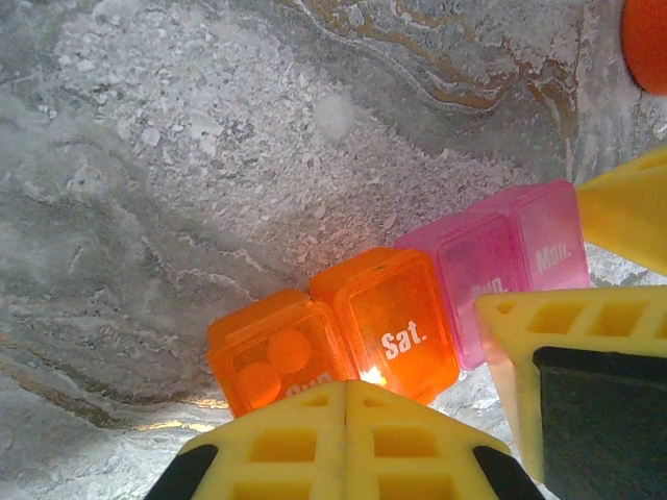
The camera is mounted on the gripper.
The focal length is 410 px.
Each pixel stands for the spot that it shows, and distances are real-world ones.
Point (518, 229) and point (143, 59) are 10.5 centimeters apart.
Point (394, 251) and point (236, 285) are 4.2 centimeters apart.
Point (4, 369) and point (540, 190) are 14.4 centimeters apart.
The depth of point (503, 277) is 11.4 centimeters.
Ranking point (4, 369) and point (540, 190) by depth, the farther comes out as point (540, 190).
